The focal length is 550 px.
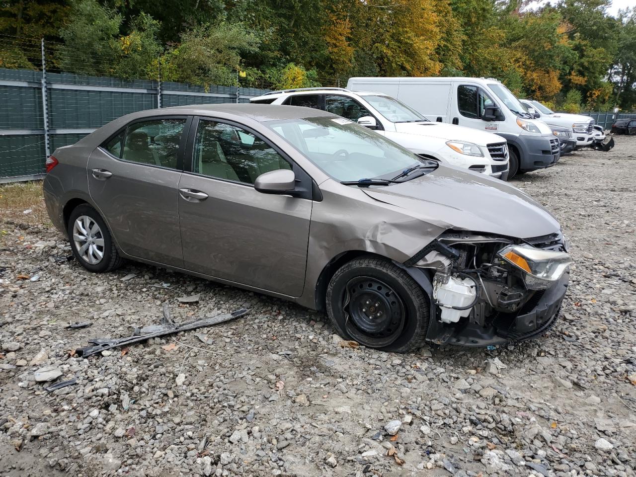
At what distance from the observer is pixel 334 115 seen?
530 cm

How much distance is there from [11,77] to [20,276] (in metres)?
5.98

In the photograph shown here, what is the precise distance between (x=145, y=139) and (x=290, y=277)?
1.92 metres

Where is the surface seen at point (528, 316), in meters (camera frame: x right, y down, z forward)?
(1.36, 0.50, 3.60)

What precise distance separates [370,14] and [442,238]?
24.1 meters

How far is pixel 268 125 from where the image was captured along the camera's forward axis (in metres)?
4.35

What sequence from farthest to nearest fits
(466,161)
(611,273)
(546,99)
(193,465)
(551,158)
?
(546,99), (551,158), (466,161), (611,273), (193,465)

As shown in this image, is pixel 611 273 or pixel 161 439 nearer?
pixel 161 439

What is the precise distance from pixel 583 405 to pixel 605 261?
3.38 meters

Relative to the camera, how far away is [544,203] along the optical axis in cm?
1005

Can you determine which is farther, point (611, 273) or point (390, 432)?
point (611, 273)

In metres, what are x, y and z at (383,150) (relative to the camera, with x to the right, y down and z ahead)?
(0.57, -0.77, 4.86)

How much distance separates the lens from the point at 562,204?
388 inches

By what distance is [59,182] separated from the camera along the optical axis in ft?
17.6

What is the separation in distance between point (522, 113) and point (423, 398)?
1061cm

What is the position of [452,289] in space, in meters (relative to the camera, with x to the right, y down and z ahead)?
(0.86, 0.33, 3.54)

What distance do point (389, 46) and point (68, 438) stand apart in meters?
24.9

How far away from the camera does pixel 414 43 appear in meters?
25.0

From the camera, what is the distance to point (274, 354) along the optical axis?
12.9 ft

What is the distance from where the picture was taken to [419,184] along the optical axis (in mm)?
4211

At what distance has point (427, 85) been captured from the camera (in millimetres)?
12680

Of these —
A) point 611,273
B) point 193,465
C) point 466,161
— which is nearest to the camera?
point 193,465

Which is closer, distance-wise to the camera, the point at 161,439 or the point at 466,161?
the point at 161,439
